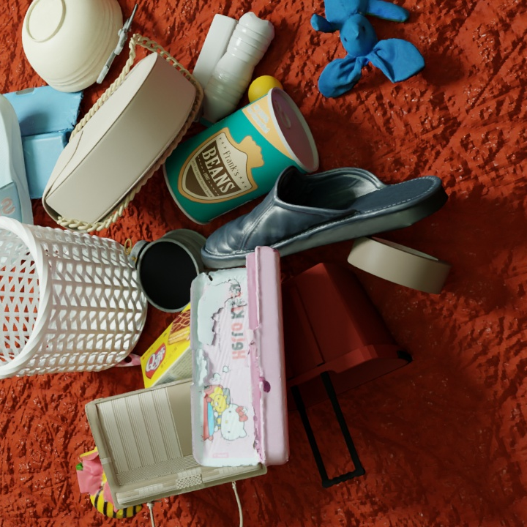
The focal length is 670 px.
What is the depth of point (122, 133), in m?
0.734
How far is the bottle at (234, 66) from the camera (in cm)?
79.0
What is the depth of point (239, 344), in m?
0.599
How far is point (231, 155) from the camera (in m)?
0.705
